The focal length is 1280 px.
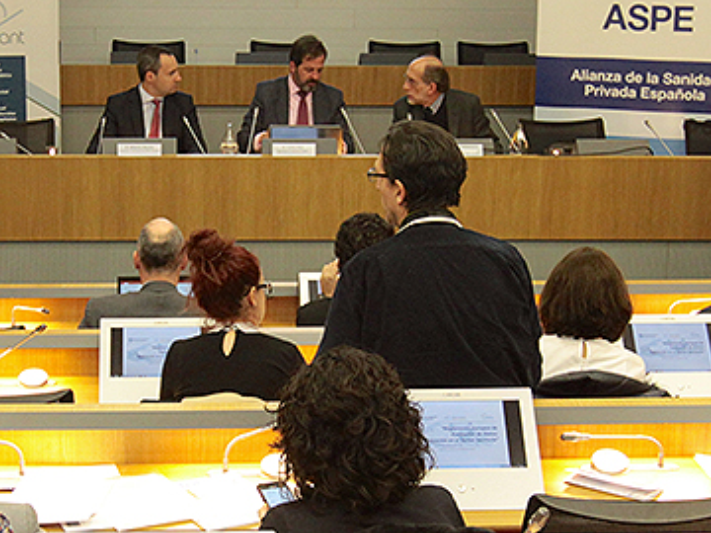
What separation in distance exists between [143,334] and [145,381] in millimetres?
142

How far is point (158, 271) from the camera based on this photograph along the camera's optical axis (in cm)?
443

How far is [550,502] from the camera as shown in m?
2.37

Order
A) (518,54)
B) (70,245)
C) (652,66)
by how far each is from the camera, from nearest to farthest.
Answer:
(70,245)
(652,66)
(518,54)

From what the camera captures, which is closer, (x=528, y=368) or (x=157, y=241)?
(x=528, y=368)

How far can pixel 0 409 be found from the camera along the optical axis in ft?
10.2

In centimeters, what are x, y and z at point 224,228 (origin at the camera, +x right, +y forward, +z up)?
(-67, 647, 19)

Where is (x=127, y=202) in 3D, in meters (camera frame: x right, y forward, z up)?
(-1.15, 6.40, 0.32)

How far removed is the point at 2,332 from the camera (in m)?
4.29

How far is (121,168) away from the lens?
636 cm

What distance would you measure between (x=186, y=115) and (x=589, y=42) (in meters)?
2.78

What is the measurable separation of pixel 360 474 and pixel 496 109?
7.53 metres

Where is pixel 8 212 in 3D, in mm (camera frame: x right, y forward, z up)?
(-1739, 6356, 273)

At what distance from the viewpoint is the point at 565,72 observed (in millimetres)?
8476

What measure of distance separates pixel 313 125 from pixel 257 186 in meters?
0.73

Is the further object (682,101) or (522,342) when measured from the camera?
(682,101)

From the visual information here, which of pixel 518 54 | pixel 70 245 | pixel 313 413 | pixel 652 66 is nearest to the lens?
pixel 313 413

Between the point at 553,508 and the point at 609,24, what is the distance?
640cm

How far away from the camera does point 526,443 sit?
297cm

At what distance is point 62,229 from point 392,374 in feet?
14.5

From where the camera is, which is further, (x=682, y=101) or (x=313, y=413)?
(x=682, y=101)

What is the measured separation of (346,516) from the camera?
7.37 ft

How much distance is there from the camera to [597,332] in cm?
362
